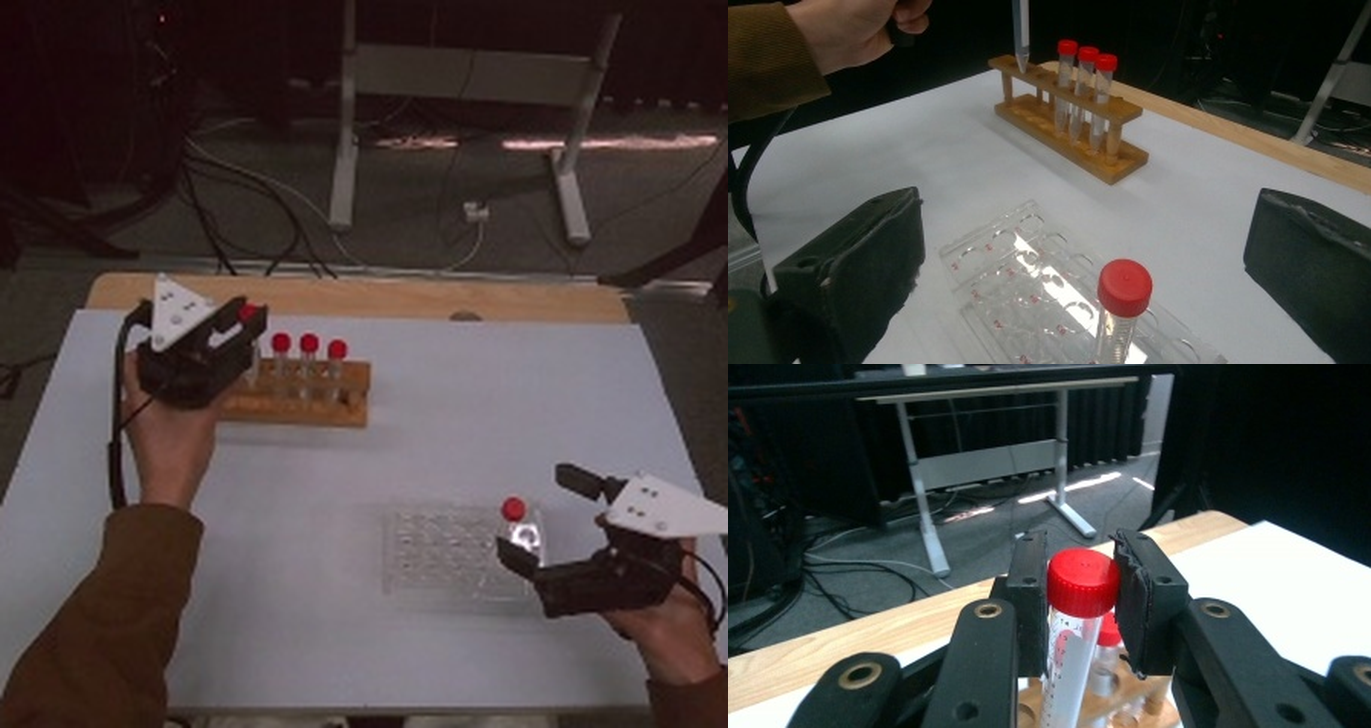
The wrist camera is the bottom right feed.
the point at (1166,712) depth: 272 millimetres
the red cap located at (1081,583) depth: 87 millimetres
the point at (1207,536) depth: 563 millimetres
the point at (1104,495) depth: 2101 millimetres
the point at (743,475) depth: 1397 millimetres
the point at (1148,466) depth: 2526 millimetres
